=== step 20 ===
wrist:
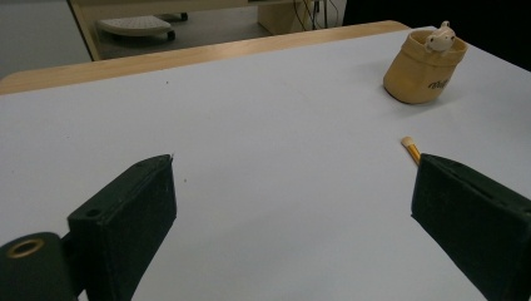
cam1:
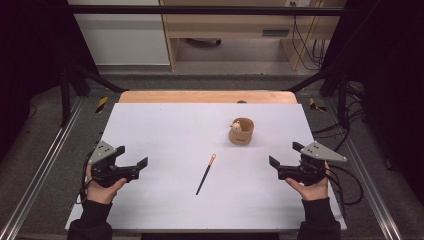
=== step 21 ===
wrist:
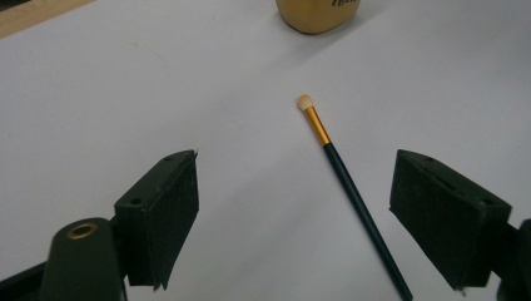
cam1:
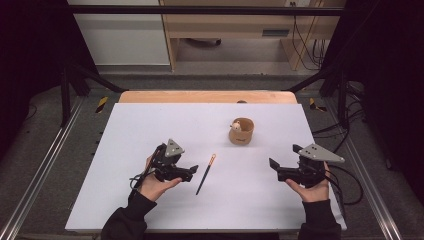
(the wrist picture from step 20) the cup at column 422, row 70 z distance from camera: 0.346 m
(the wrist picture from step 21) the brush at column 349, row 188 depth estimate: 0.183 m
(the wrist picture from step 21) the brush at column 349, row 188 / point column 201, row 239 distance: 0.102 m
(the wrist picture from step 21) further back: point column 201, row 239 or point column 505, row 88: point column 505, row 88
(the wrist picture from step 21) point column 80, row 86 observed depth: 0.240 m
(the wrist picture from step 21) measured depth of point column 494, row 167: 0.194 m
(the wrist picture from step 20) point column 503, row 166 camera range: 0.307 m
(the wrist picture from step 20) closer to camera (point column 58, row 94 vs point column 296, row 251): point column 296, row 251
